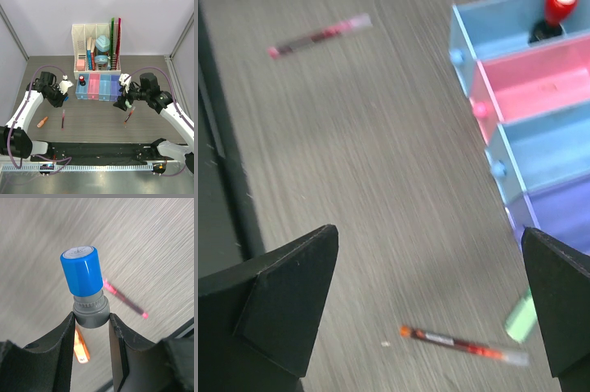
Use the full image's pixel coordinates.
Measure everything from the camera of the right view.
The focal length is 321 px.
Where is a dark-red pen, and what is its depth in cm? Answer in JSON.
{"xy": [462, 345], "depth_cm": 34.4}
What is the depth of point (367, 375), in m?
0.34
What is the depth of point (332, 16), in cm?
43.5
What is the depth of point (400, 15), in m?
0.44
